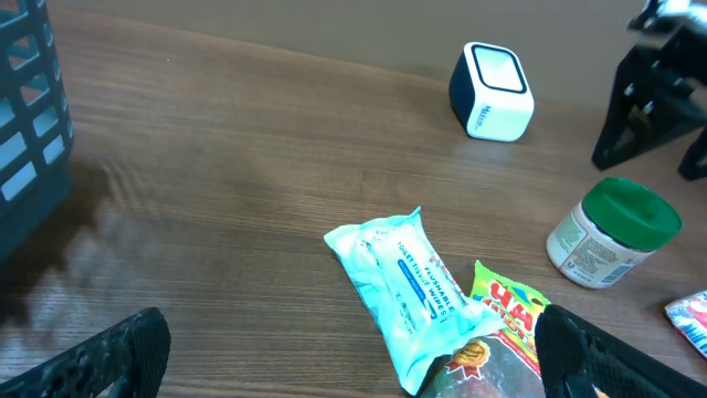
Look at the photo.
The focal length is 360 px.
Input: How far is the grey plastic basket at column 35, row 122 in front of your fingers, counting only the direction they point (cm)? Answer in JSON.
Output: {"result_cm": 14.4}
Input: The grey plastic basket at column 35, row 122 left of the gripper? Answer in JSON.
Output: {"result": true}
